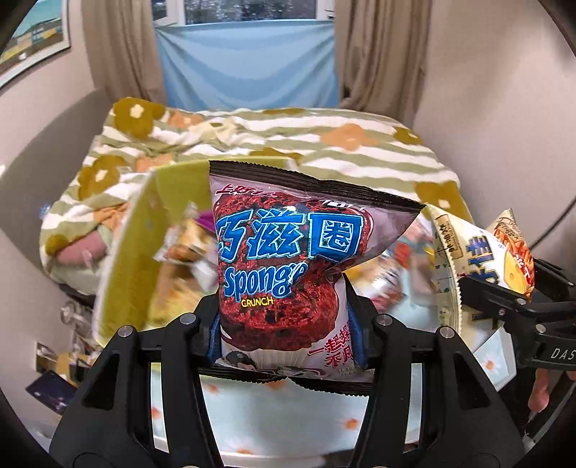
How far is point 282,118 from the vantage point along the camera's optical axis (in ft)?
3.445

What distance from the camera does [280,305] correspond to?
76mm

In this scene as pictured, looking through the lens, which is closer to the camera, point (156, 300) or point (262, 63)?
point (156, 300)

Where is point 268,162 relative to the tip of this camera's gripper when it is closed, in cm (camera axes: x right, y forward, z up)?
(-3.0, 23.1, 13.3)

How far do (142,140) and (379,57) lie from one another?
1.390 metres

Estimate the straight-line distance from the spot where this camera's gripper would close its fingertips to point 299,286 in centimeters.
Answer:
5.3

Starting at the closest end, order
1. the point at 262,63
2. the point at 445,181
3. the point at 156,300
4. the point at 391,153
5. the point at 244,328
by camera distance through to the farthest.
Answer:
1. the point at 244,328
2. the point at 156,300
3. the point at 445,181
4. the point at 391,153
5. the point at 262,63

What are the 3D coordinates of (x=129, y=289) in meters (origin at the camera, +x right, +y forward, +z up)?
(-0.220, 0.241, -0.096)

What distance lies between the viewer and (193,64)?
111.4 cm

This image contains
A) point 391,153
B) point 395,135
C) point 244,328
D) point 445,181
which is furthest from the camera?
point 395,135

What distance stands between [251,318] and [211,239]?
267 millimetres

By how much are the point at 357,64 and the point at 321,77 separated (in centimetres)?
34.2

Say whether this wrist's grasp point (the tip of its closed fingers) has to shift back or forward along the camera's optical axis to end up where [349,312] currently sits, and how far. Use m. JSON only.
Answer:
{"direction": "back", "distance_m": 0.045}

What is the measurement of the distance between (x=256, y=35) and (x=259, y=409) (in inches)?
65.19

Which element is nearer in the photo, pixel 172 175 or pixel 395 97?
pixel 172 175

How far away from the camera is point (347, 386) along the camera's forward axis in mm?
76

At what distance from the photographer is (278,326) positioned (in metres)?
0.074

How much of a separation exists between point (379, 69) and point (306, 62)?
48.3 cm

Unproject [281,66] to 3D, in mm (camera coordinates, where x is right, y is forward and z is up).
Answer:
(-36, 1214, 1031)

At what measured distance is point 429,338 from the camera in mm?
65

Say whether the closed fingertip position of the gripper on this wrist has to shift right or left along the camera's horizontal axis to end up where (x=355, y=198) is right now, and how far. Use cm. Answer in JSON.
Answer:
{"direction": "right", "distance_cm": 3.0}

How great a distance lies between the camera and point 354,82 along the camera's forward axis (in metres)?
1.102

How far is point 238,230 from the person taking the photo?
0.304 ft

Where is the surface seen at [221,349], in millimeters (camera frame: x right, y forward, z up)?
(-26, 74, -50)

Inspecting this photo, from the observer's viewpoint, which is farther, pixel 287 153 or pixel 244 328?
pixel 287 153

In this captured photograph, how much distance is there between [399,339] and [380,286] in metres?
0.242

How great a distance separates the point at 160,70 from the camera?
0.977 meters
